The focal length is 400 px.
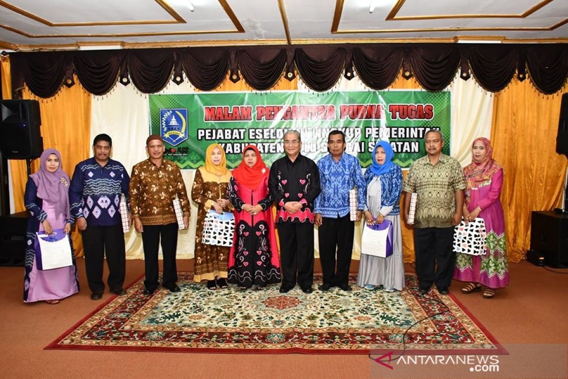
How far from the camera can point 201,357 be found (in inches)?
107

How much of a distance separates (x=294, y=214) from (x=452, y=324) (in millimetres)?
1606

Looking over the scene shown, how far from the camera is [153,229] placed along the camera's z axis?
3803 mm

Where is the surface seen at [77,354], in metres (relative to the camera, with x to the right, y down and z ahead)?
(-1.42, 1.14, 2.77)

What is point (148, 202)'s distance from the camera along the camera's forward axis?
12.3ft

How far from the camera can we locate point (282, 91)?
5215 millimetres

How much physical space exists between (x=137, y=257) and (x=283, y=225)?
2590mm

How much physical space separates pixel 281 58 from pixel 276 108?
613 mm

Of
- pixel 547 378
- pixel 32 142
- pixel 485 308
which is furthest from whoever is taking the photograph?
pixel 32 142

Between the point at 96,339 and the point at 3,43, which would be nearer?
the point at 96,339

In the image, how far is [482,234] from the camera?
372 cm

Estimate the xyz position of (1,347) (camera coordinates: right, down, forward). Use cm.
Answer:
(-203, 113, 289)

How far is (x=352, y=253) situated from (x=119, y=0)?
400 centimetres

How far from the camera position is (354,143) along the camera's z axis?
17.1 ft

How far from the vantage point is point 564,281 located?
4.29 meters

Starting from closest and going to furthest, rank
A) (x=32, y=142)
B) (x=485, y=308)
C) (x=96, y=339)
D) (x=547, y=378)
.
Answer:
(x=547, y=378)
(x=96, y=339)
(x=485, y=308)
(x=32, y=142)

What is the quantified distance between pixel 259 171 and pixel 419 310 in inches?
75.7

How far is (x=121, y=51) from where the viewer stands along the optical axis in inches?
203

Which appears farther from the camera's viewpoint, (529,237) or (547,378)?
(529,237)

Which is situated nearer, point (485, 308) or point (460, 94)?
point (485, 308)

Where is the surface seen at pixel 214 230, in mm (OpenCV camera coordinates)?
(-662, 384, 3820)

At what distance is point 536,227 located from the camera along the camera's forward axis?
5.09m

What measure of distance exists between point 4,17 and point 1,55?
4.27 feet
